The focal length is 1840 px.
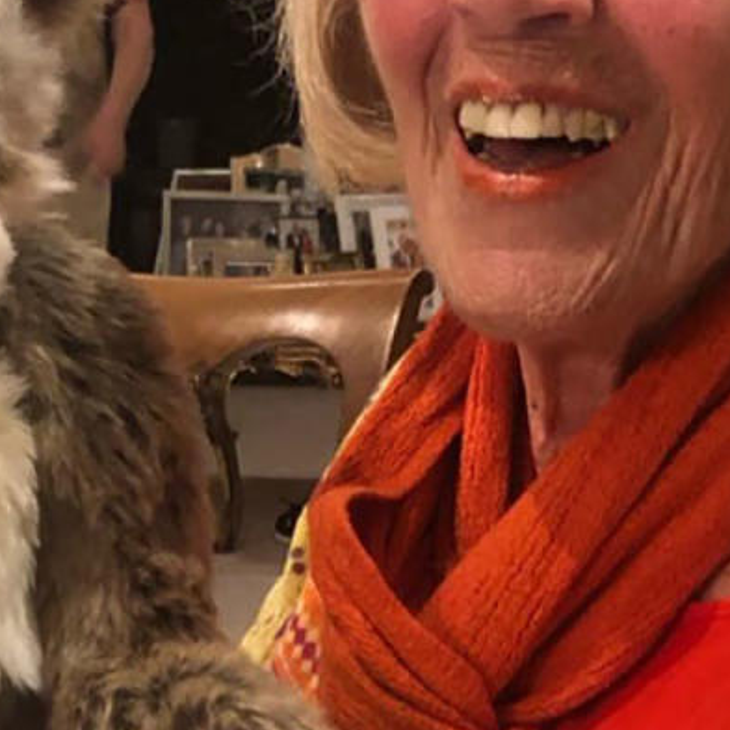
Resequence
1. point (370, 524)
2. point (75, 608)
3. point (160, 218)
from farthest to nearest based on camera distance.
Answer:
point (160, 218), point (370, 524), point (75, 608)

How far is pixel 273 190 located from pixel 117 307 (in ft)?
10.4

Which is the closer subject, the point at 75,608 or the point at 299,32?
the point at 75,608

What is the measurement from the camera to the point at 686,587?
84 cm

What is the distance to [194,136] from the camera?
14.8 ft

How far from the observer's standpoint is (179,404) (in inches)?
32.1

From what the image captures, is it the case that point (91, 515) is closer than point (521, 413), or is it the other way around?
point (91, 515)

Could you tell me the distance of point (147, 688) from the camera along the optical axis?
2.48 feet

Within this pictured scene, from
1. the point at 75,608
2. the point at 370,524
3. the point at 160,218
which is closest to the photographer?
the point at 75,608

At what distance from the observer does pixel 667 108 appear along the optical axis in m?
0.84

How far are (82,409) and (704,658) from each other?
0.30m

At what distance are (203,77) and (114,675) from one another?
3852 millimetres

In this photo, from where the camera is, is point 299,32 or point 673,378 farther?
point 299,32

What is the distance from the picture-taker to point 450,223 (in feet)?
2.96

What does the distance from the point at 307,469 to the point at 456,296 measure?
2607 mm

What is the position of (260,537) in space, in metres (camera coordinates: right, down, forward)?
(-0.16, 0.27, 2.89)

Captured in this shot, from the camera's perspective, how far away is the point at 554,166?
867mm

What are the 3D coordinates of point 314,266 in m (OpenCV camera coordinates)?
(-0.10, -0.20, 3.68)

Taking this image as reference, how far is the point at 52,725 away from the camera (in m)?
0.77

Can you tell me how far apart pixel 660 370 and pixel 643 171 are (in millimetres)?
96

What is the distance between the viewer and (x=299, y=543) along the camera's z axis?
108cm

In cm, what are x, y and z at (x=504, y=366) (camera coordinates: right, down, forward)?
(8, 0, 101)

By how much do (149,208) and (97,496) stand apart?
3785 mm
